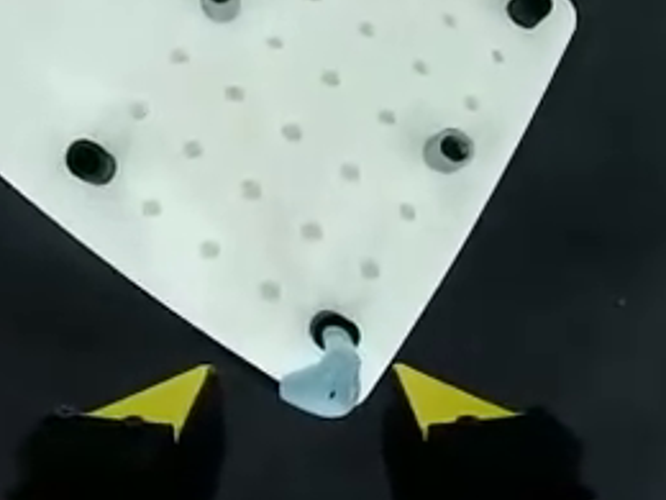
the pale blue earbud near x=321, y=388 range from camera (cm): 11.6
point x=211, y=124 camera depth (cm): 14.6
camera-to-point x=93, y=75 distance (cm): 14.1
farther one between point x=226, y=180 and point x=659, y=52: point x=659, y=52
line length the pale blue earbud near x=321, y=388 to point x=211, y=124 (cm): 7.9
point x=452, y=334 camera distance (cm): 16.3
